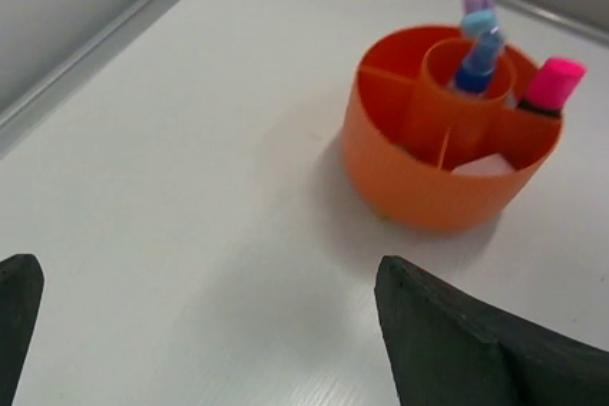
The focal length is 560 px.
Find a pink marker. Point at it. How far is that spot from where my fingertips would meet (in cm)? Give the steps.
Where the fingertips would meet: pixel (205, 267), depth ≈ 14.9 cm
Pink marker: pixel (559, 76), depth ≈ 36.3 cm
Forward = object depth − fingertip depth = 36.3 − 14.9 = 21.4 cm
Right of the fingertips ≈ 22.3 cm
Down from the fingertips ≈ -10.0 cm
Straight-line distance = √(forward² + right² + down²) = √(21.4² + 22.3² + (-10.0)²) = 32.5 cm
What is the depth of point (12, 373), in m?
0.133
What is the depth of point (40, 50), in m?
0.555
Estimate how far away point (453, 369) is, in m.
0.099
